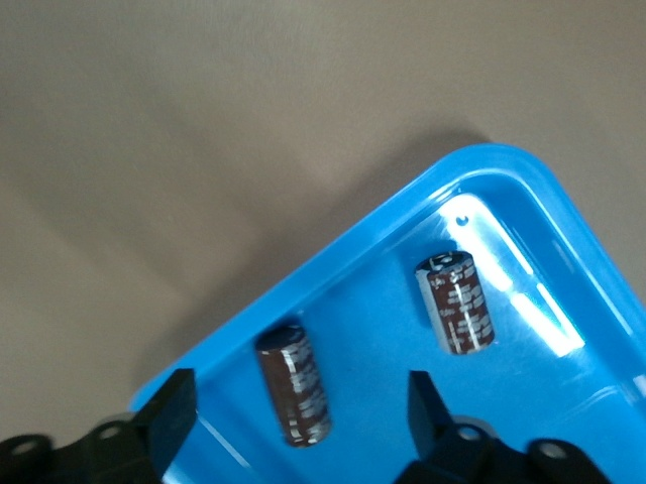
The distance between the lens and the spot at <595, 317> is 0.20 meters.
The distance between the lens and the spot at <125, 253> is 0.23 meters.
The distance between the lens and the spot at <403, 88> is 0.20 meters.
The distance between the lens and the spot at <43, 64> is 0.20 meters.
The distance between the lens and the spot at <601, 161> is 0.20 meters.
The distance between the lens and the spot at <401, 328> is 0.22 meters.
